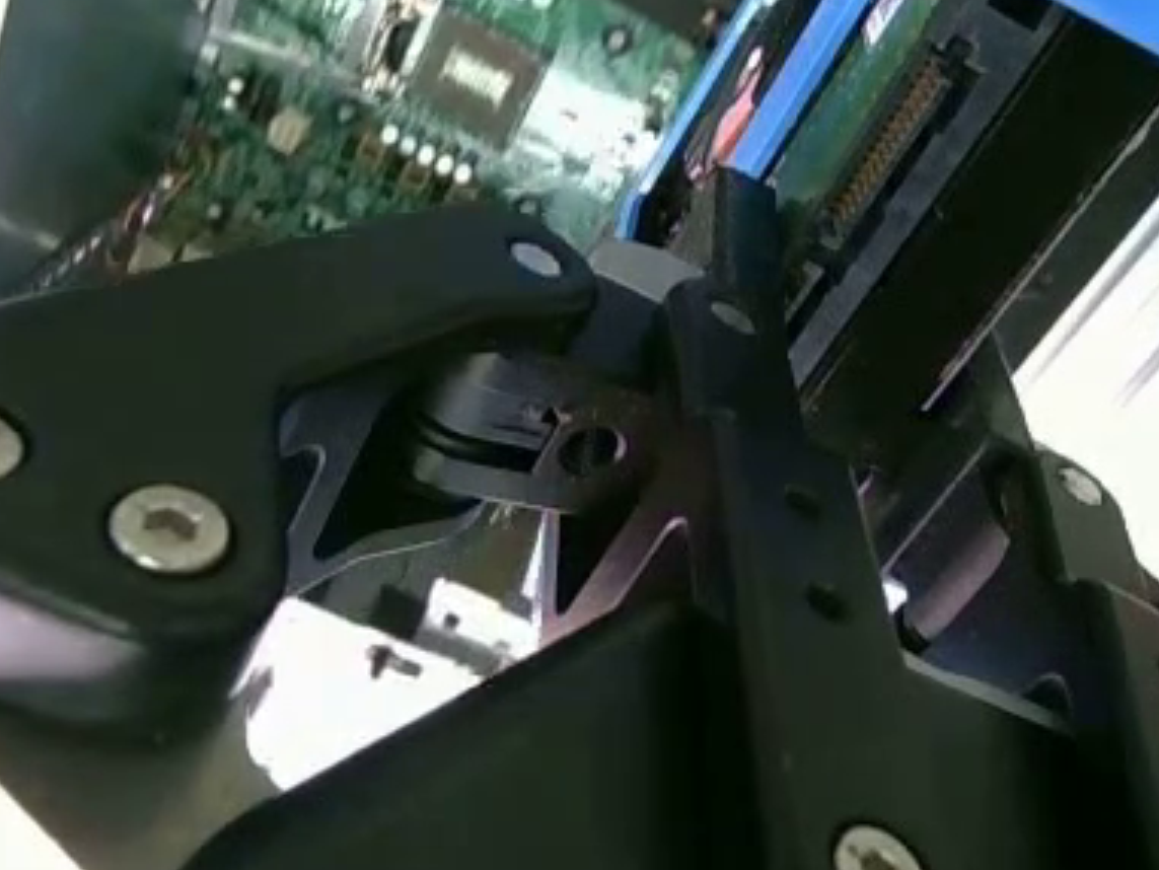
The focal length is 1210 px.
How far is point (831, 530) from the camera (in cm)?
9.1
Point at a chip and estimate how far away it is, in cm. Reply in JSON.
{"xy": [476, 77], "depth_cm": 43.2}
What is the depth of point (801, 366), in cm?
13.6
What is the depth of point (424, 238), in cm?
10.5
